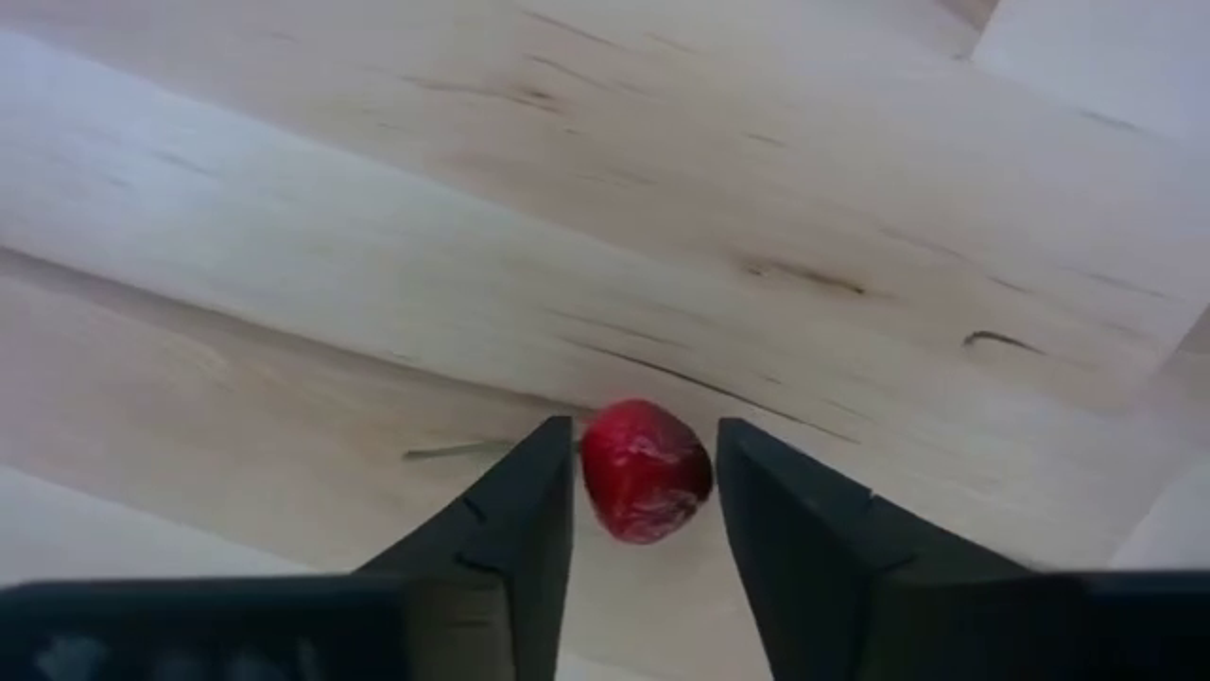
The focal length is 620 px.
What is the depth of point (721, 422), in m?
0.11
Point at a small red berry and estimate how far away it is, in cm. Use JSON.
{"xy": [645, 470], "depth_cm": 10.2}
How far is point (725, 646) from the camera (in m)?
0.13
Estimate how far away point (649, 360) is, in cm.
11.5
